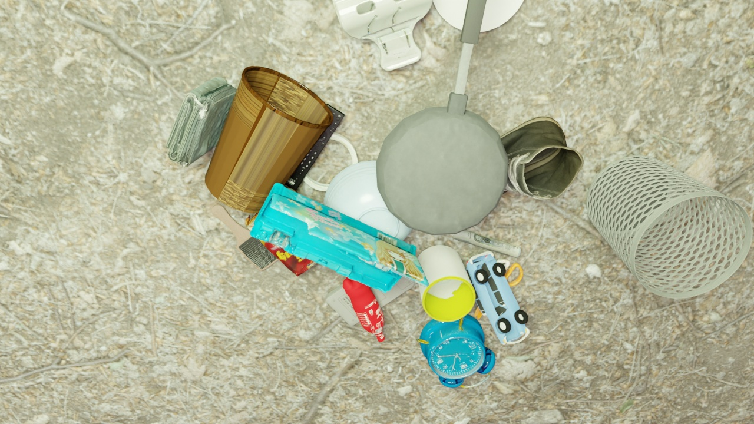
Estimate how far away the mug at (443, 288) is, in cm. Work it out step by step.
Opposite edges: (446, 245), (446, 321)
True size across the line of sight ≈ 12.3 cm
Size in the image = 321 - 245 = 76 px
Focal length ≈ 540 px
Distance from the camera = focal length · true size / size in the image = 540 · 12.3 / 76 = 87.4 cm
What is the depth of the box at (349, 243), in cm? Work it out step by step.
Opposite edges: (261, 207), (427, 283)
True size across the line of sight ≈ 25.0 cm
Size in the image = √((427 - 261)² + (283 - 207)²) = 183 px
Distance from the camera = focal length · true size / size in the image = 540 · 25.0 / 183 = 73.8 cm
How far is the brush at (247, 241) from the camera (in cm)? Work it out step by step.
Opposite edges: (211, 207), (270, 266)
True size across the line of sight ≈ 13.3 cm
Size in the image = √((270 - 211)² + (266 - 207)²) = 83 px
Distance from the camera = focal length · true size / size in the image = 540 · 13.3 / 83 = 86.5 cm
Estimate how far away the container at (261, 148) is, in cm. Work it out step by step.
Opposite edges: (291, 78), (242, 212)
True size across the line of sight ≈ 19.8 cm
Size in the image = √((291 - 242)² + (212 - 78)²) = 143 px
Distance from the camera = focal length · true size / size in the image = 540 · 19.8 / 143 = 74.8 cm
